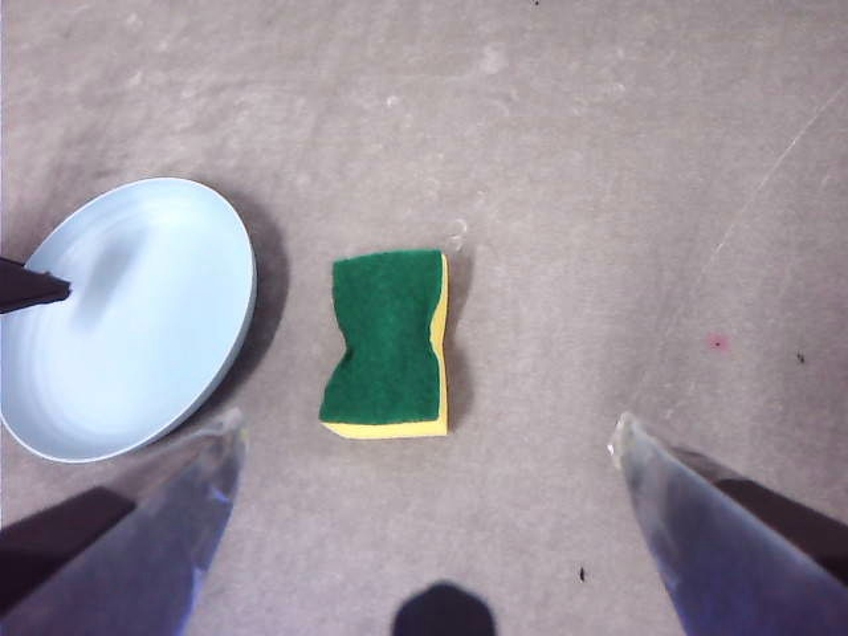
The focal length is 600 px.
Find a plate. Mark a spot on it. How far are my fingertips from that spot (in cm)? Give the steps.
Where the fingertips would meet: at (434, 431), depth ≈ 13.4 cm
Plate: at (110, 365), depth ≈ 40.5 cm
Ahead = object depth - fingertip depth = 40.5 - 13.4 = 27.1 cm
Right of the fingertips ≈ -21.8 cm
Down from the fingertips ≈ 0.7 cm
Straight-line distance = sqrt(ahead^2 + right^2 + down^2) = sqrt(27.1^2 + (-21.8)^2 + 0.7^2) = 34.8 cm
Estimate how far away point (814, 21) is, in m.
0.36
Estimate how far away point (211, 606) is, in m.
0.06
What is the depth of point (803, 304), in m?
0.30
